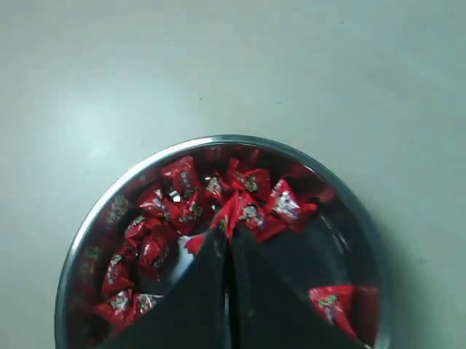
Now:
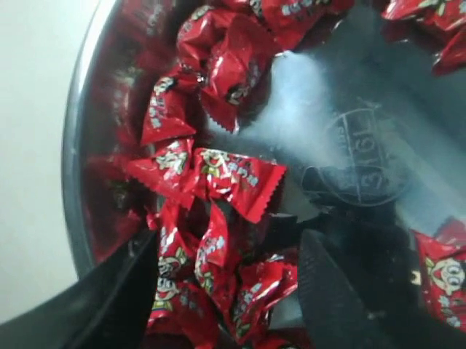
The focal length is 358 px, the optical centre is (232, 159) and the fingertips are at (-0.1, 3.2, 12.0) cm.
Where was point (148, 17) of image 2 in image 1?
[108, 220]
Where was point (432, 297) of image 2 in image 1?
out of view
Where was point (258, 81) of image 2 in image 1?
[169, 253]
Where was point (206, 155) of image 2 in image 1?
[140, 298]
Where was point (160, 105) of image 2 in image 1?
[114, 271]
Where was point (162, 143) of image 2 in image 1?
[114, 293]
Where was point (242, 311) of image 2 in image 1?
out of view
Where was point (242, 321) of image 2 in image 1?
out of view
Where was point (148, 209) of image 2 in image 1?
[104, 335]
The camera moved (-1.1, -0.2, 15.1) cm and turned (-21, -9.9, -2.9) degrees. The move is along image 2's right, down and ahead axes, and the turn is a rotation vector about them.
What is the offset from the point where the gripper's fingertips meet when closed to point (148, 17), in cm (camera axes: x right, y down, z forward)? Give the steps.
In image 1: (108, 220)
Lens distortion: small
With the camera's turn undone = (108, 220) rotated by (21, 9.9, 2.9) degrees = (174, 83)
Shift in y = 83 - 17 = 66 px
Pixels from centre = 83 - 159 = -76 px
Depth = (focal length × move down - pixels from centre × move ahead) / shift = (358 × (-0.2) - (-76) × 15.1) / 66 = (-71.6 - (-1147.6)) / 66 = 1076 / 66 = 16.3 cm
Right of the camera = (x - centre x) × depth / focal length = (148 - 232) × 16.3 / 358 = -3.8 cm
Down from the camera = (y - centre y) × depth / focal length = (17 - 159) × 16.3 / 358 = -6.5 cm
Offset = (right, down, depth) - fingertips = (-3.8, -6.5, 16.3) - (-0.1, 3.2, 12.0) = (-3.7, -9.7, 4.3) cm
Between the fingers? no
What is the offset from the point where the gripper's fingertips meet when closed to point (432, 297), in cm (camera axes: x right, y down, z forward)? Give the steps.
In image 1: out of view, so can't triangulate
Estimated depth ≈ 12.1 cm
Right of the camera = (x - centre x) × depth / focal length = (432 - 232) × 12.1 / 358 = 6.8 cm
Down from the camera = (y - centre y) × depth / focal length = (297 - 159) × 12.1 / 358 = 4.7 cm
Offset = (right, down, depth) - fingertips = (6.8, 4.7, 12.1) - (-0.1, 3.2, 12.0) = (6.9, 1.5, 0.1) cm
Between the fingers? no
